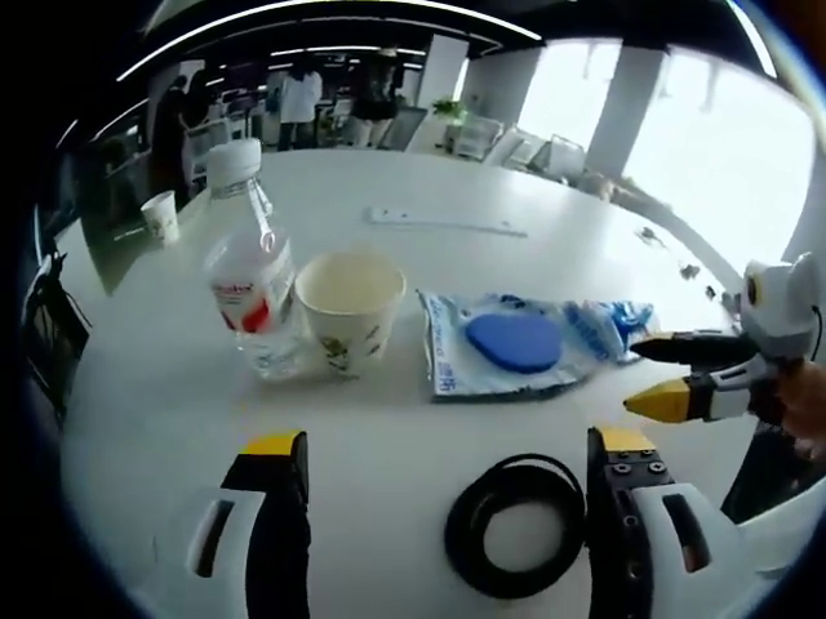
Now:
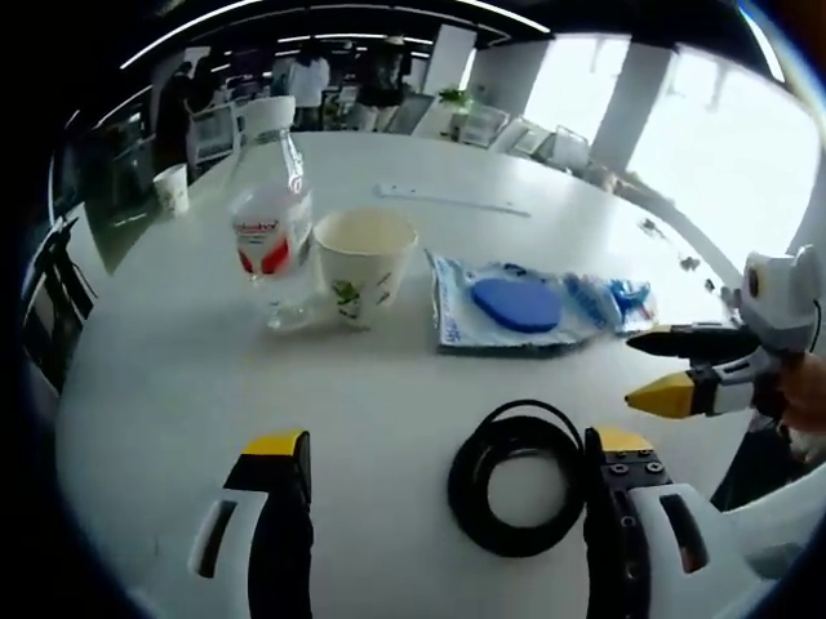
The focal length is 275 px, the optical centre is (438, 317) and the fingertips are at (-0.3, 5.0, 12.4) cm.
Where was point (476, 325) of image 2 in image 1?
[473, 369]
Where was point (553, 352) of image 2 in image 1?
[553, 394]
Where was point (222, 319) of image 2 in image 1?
[214, 362]
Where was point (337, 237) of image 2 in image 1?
[320, 290]
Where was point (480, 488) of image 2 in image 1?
[477, 535]
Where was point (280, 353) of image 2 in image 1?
[272, 402]
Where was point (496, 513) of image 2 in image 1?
[492, 560]
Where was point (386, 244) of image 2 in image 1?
[372, 298]
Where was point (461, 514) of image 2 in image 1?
[457, 561]
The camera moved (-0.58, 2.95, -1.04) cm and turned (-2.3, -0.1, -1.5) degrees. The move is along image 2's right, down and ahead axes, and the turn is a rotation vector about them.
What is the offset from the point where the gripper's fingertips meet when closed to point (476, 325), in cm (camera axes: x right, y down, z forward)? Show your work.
Match in image 1: (473, 369)
Lens distortion: small
Without the rotation = (473, 369) rotated by (2.3, 0.1, 1.5) degrees = (472, 359)
Disparity in y = 359 - 325 = 34 px
Pixels from centre = 359 - 317 = 42 px
Depth = (focal length × move down - pixels from centre × move ahead) / disparity = (275 × 2.95 - 42 × (-1.04)) / 34 = (811.25 - (-43.68)) / 34 = 854.93 / 34 = 25.1 cm
Right of the camera = (x - centre x) × depth / focal length = (476 - 438) × 25.1 / 275 = 3.5 cm
Down from the camera = (y - centre y) × depth / focal length = (325 - 317) × 25.1 / 275 = 0.7 cm
From the fingertips = (right, down, depth) - fingertips = (3.5, 0.7, 25.1) - (-0.3, 5.0, 12.4) = (3.8, -4.3, 12.7) cm
Is that point where the fingertips would close? no
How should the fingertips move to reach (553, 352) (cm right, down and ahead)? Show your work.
Match in image 1: (553, 394)
Lens distortion: too large to triangulate
Depth ≈ 25.7 cm
Right of the camera ≈ 11.5 cm
Down from the camera ≈ 3.5 cm
From the fingertips = (right, down, depth) - fingertips = (11.5, 3.5, 25.7) - (-0.3, 5.0, 12.4) = (11.8, -1.5, 13.3) cm
Is that point where the fingertips would close? no
